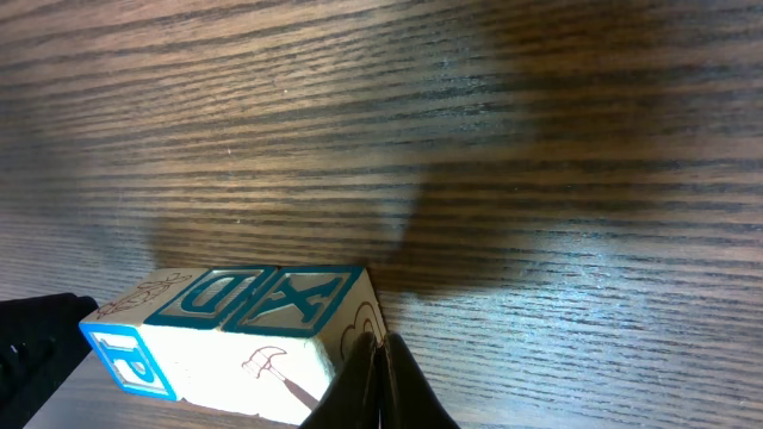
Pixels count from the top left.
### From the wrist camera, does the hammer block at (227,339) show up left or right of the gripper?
left

